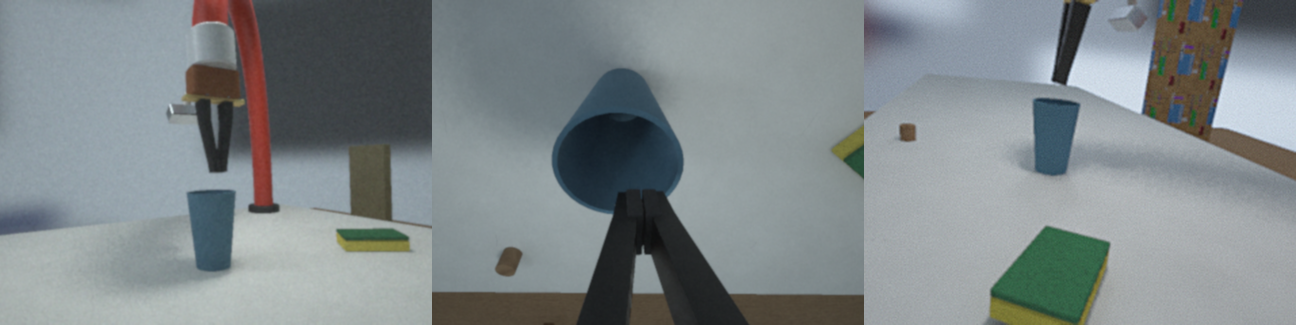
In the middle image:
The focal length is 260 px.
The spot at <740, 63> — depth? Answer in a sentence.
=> The depth is 217 millimeters.
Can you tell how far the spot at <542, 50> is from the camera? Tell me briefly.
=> 197 millimeters.
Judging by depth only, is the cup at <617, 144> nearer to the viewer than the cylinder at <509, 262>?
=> yes
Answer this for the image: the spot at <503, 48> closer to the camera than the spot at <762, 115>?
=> yes
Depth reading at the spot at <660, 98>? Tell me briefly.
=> Estimated at 228 millimeters.
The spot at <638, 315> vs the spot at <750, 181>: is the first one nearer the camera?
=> no
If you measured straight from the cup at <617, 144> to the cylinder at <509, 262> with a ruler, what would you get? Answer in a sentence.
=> It's about 236 millimeters.
